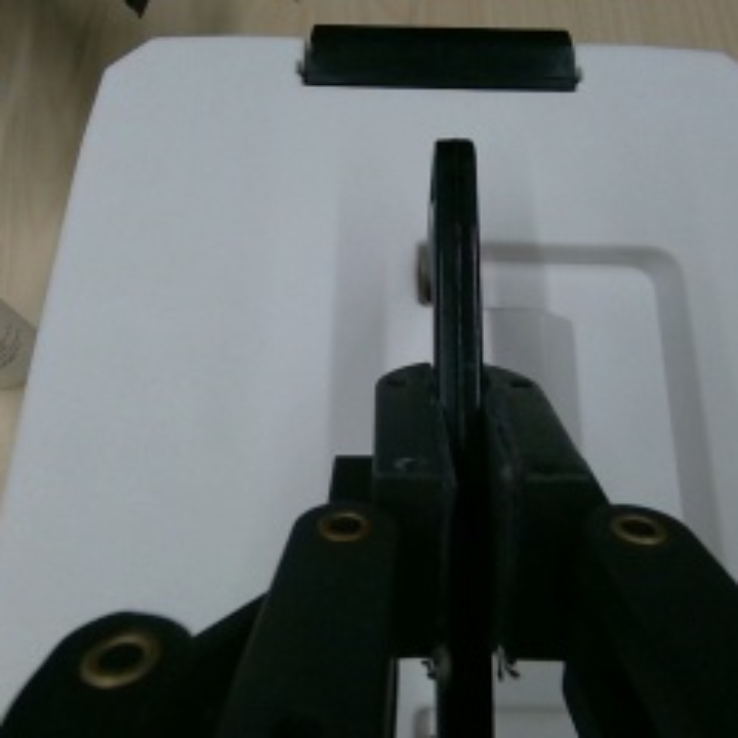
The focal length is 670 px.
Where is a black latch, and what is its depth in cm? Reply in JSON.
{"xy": [441, 59], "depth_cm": 17.1}
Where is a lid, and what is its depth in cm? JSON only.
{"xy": [226, 309], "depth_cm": 14.8}
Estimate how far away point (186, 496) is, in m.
0.132
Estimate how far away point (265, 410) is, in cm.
13.0
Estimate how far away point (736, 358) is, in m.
0.147
